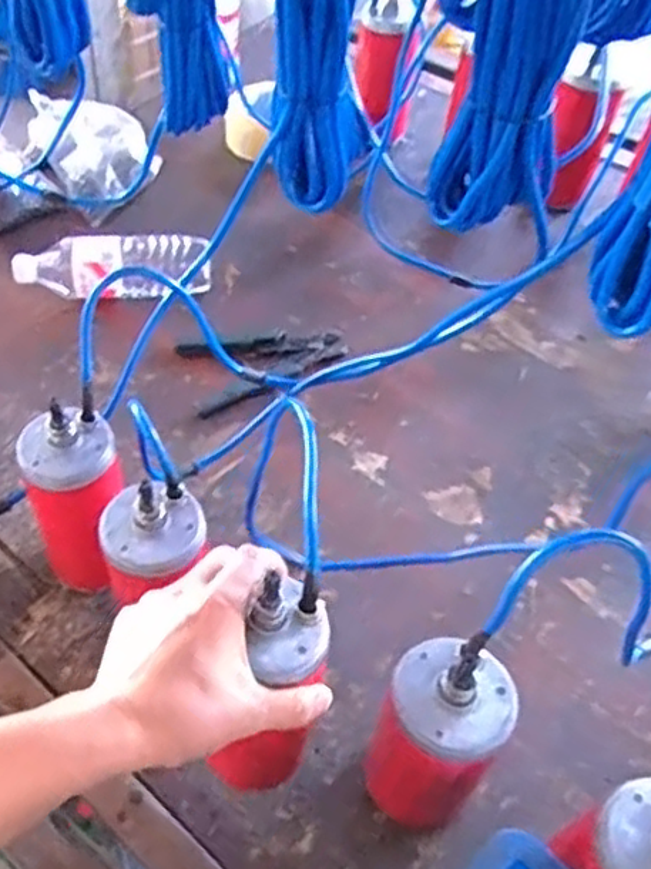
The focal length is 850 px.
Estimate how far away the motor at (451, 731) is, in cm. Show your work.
Opposite edges: (486, 635), (373, 802)
Actual size ≈ 13.7 cm
Size in the image = √((486 − 373)² + (802 − 635)²) = 202 px
Distance from the camera = focal length × actual size ÷ size in the image = 850 × 13.7 ÷ 202 = 57.6 cm
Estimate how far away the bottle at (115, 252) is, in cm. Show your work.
Opposite edges: (10, 267), (211, 263)
Actual size ≈ 23.0 cm
Size in the image = √((211 − 10)² + (267 − 263)²) = 201 px
Distance from the camera = focal length × actual size ÷ size in the image = 850 × 23.0 ÷ 201 = 97.3 cm
